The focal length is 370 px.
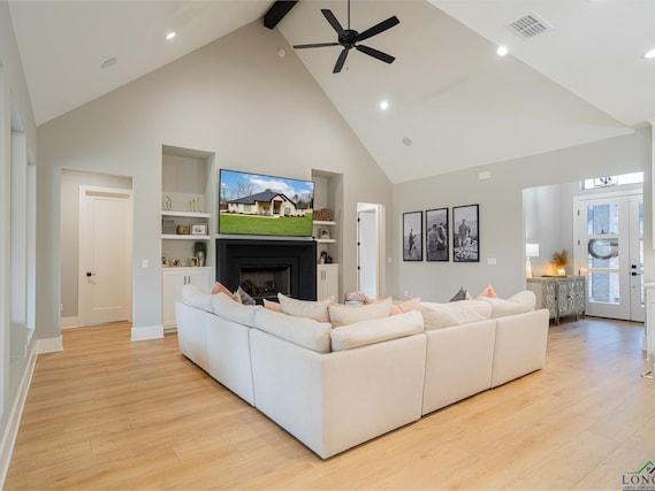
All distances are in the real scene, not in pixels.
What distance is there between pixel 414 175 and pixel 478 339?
5457mm

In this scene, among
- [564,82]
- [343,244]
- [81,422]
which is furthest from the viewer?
[343,244]

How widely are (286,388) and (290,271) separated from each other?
4.70 m

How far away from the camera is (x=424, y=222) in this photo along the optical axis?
7882mm

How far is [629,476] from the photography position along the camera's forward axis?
6.65 ft

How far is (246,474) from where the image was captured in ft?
6.88

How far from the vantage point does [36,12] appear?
2.75 metres

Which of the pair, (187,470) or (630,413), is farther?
(630,413)

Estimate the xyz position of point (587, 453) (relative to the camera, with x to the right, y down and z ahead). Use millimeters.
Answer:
(1588, 1272, 2261)

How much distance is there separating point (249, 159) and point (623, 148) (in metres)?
5.61

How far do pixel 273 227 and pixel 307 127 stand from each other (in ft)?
7.08

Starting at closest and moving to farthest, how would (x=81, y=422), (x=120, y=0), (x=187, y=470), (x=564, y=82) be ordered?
(x=187, y=470)
(x=81, y=422)
(x=120, y=0)
(x=564, y=82)

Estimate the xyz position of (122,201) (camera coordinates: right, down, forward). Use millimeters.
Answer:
(-3728, -795, 6811)

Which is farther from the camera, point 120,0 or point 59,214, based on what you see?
point 59,214

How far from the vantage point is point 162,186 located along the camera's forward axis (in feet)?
20.1

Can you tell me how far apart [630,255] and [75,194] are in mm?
9840

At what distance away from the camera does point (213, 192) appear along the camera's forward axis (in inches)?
243

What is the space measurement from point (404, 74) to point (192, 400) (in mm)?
5547

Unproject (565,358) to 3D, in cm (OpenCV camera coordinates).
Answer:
(278, 131, 432)

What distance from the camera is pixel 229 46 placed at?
20.7 ft

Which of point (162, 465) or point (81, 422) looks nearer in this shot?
point (162, 465)

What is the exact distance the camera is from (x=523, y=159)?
6275mm

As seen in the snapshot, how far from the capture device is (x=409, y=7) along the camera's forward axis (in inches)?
200
